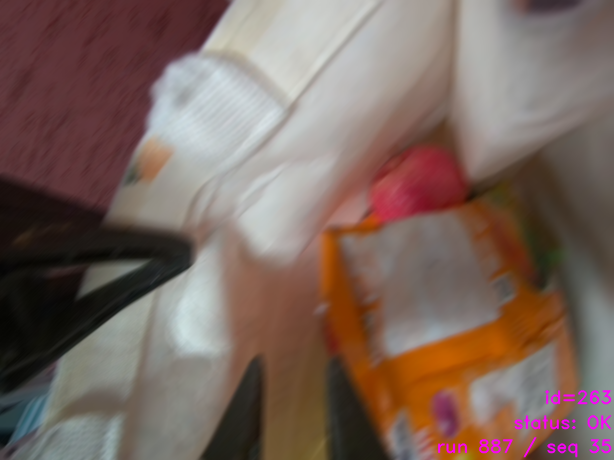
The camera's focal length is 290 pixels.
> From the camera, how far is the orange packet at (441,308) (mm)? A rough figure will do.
134 millimeters
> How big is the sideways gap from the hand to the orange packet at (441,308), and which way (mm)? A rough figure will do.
71 millimeters right
